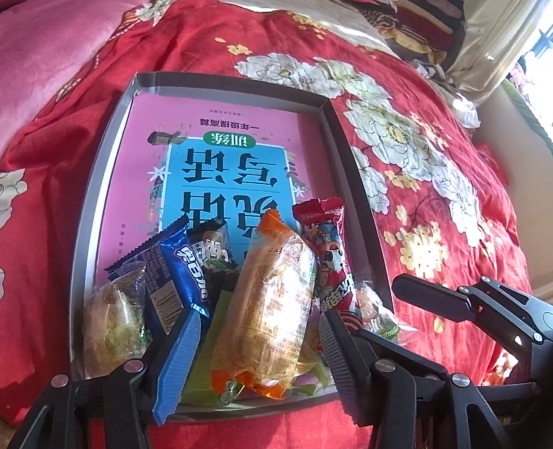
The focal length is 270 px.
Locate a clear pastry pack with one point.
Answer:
(112, 320)

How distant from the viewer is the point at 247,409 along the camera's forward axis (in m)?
0.134

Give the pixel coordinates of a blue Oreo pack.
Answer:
[167,278]

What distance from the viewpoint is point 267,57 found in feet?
1.204

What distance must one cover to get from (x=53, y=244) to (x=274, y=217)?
178mm

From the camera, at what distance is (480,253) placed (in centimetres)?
31.5

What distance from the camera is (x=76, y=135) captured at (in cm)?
18.1

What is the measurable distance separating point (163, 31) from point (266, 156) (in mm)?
318

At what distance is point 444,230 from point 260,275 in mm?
272

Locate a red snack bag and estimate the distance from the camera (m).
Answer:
(332, 260), 0.165 m

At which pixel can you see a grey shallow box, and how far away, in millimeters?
(102,173), 178 millimeters

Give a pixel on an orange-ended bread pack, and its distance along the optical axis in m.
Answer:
[267,302], 0.134 m

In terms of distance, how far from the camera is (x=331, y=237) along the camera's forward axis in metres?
0.172

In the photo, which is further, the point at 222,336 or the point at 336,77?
the point at 336,77

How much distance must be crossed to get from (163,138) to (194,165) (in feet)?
0.147

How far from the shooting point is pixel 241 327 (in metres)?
0.126

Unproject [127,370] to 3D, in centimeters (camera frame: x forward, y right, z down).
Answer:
(6.4, -4.6, 4.5)

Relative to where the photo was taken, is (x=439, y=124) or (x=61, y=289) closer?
(x=61, y=289)

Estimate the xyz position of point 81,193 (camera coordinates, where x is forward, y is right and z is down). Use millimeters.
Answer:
(182, -165, -30)

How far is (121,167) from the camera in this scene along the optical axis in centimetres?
20.0

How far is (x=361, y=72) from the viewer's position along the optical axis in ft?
1.505

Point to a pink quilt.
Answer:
[28, 56]

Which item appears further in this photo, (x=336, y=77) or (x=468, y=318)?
(x=336, y=77)
